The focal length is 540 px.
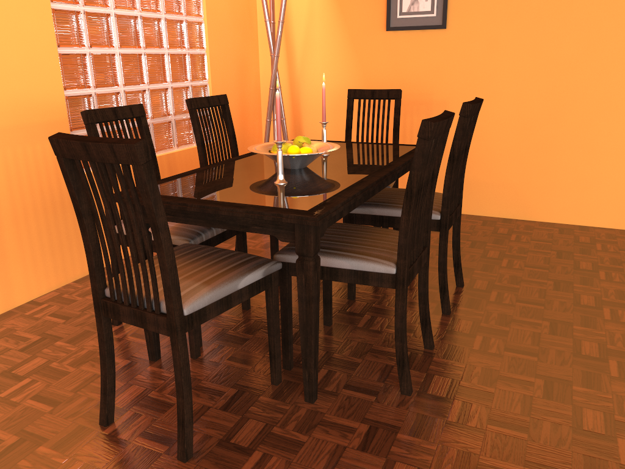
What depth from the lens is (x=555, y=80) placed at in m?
3.01

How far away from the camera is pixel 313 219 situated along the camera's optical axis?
1351mm

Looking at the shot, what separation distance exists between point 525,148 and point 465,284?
1220 mm

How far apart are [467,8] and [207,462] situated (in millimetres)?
2792

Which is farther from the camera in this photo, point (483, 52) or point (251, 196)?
point (483, 52)

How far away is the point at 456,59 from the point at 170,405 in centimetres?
256

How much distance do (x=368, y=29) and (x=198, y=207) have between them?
2310 millimetres

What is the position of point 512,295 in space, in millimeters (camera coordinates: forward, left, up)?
(2254, -832, -255)

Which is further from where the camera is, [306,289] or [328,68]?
[328,68]

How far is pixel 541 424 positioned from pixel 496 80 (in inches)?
87.6

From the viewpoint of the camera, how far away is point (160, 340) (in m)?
1.94

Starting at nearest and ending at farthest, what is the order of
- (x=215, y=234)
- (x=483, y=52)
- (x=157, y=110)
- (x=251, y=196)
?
(x=251, y=196) → (x=215, y=234) → (x=157, y=110) → (x=483, y=52)

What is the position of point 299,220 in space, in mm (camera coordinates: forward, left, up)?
(1363, 32, 35)

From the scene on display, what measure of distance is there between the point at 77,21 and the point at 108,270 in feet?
5.00

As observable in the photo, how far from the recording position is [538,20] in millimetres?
2958

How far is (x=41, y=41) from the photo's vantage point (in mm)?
2197

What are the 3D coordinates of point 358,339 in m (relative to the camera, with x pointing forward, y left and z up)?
(1.92, -0.16, -0.37)

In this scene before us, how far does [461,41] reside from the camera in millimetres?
3153

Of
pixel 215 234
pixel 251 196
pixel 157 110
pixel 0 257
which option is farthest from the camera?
pixel 157 110

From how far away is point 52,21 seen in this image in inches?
87.9

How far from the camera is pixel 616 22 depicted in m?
2.81

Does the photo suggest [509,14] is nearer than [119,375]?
No

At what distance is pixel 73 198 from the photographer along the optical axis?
1.29m
